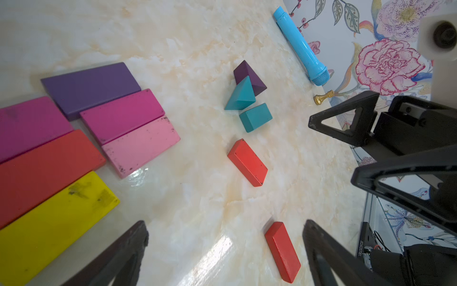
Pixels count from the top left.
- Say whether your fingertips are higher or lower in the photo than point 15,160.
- Lower.
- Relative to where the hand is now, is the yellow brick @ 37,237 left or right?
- Left.
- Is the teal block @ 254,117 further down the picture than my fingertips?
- No.
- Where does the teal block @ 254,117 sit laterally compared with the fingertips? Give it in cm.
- 4.4 cm to the right.
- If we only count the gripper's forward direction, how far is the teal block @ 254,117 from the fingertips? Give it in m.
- 0.175 m.
